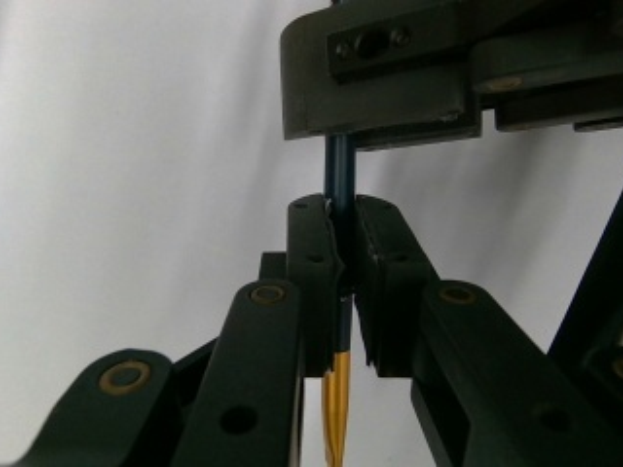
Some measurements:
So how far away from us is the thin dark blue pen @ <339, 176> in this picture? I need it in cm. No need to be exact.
9 cm
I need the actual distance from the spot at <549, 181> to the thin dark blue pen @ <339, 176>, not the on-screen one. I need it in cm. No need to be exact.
11 cm
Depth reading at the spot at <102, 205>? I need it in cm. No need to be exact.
15 cm
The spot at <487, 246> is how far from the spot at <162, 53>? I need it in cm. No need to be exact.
14 cm
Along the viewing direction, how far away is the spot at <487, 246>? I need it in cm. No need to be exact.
17 cm
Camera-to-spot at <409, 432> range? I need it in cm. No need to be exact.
18 cm
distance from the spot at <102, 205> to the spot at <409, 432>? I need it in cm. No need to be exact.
15 cm
